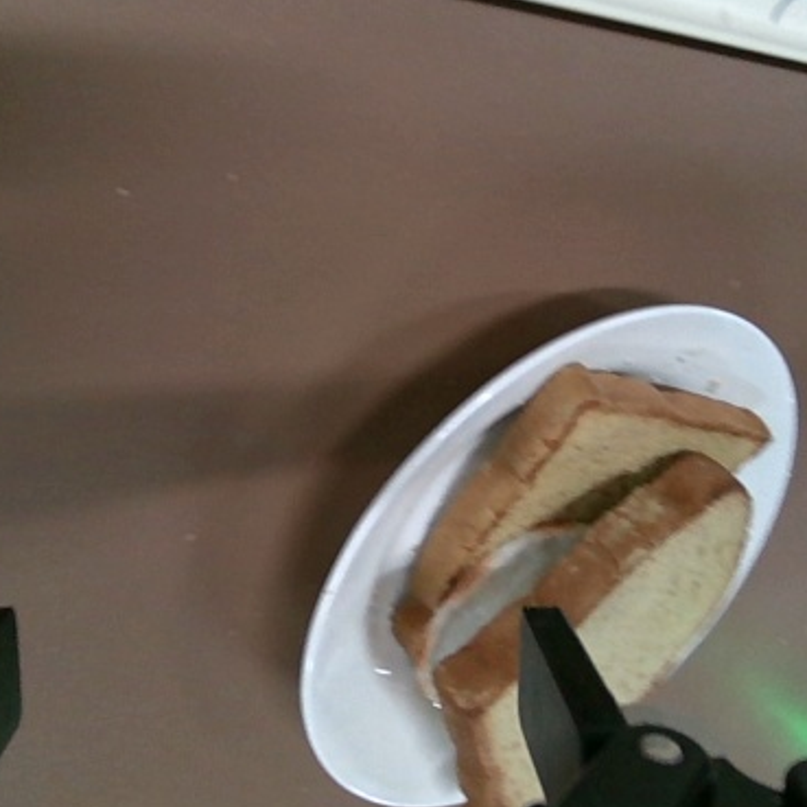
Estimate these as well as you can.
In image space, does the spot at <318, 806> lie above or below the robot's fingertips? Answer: below
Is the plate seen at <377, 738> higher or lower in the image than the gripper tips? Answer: lower
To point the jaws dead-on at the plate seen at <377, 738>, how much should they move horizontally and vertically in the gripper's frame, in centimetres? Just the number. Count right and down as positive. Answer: 3.0, 11.1
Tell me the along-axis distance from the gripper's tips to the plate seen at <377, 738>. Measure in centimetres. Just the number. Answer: 13.9
